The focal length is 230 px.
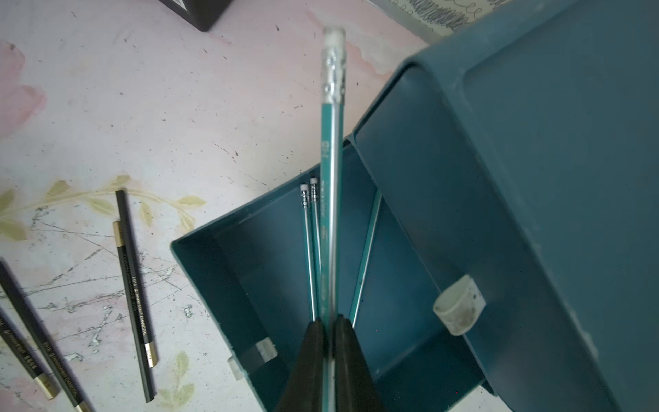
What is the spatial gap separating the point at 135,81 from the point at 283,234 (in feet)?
0.799

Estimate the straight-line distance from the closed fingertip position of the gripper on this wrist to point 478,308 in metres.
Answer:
0.071

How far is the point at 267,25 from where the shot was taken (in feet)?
0.973

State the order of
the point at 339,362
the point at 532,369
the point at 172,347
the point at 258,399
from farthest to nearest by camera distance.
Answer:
1. the point at 172,347
2. the point at 258,399
3. the point at 532,369
4. the point at 339,362

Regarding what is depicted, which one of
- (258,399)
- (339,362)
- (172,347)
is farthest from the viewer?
(172,347)

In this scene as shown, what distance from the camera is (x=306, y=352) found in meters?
0.075

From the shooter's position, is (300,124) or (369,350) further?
(300,124)

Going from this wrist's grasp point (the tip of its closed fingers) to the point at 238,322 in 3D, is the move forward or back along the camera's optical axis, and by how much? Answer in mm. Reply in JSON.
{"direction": "forward", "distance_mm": 60}

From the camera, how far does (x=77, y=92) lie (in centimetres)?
25.0

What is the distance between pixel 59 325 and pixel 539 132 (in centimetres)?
40.0

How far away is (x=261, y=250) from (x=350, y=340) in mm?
138

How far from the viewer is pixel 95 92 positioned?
253 millimetres

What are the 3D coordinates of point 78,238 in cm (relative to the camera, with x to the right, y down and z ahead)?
(-25.9, 3.6, 24.0)

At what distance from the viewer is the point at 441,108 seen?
0.073m

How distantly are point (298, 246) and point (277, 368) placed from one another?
89mm

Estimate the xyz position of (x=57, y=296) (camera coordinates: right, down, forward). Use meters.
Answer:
(-0.272, 0.090, 0.233)

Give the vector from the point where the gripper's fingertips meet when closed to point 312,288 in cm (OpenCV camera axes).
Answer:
(-1.3, 2.1, 10.9)

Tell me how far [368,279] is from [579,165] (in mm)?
161

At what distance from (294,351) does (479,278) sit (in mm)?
165

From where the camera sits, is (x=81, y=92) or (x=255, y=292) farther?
(x=81, y=92)

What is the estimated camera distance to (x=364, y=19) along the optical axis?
12.77 inches

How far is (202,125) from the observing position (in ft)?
0.893

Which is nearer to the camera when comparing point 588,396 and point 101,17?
point 588,396

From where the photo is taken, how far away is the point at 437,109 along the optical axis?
7.4cm

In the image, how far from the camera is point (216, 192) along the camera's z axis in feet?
0.884

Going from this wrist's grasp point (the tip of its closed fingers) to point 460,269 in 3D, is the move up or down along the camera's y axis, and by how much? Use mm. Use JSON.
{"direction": "up", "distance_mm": 20}

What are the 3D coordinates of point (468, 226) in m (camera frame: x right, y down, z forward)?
(0.056, 0.009, 0.090)
